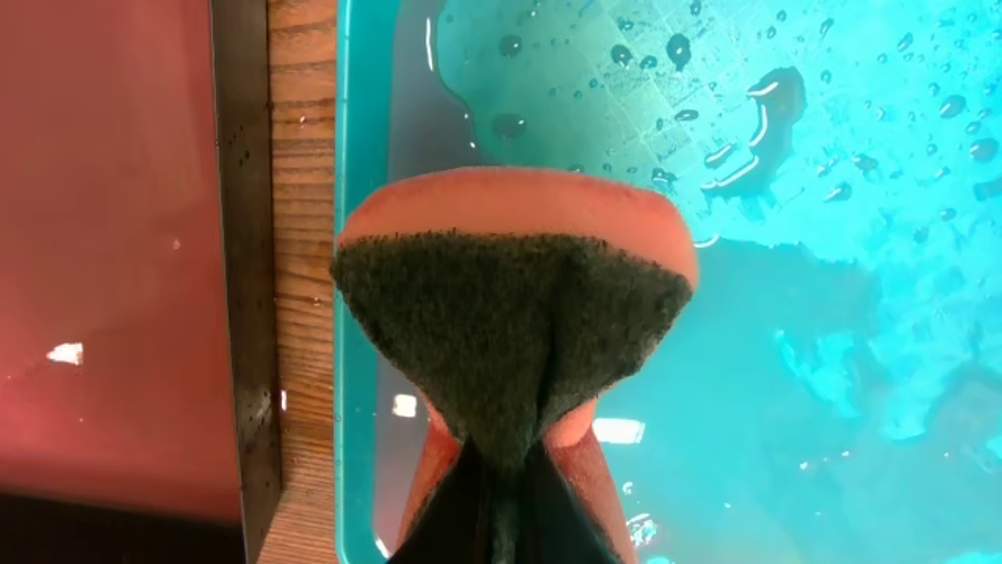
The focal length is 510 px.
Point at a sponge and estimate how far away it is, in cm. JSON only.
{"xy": [517, 274], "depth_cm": 7.3}
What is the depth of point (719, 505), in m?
0.219
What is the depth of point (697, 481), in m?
0.215
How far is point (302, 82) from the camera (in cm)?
17.4
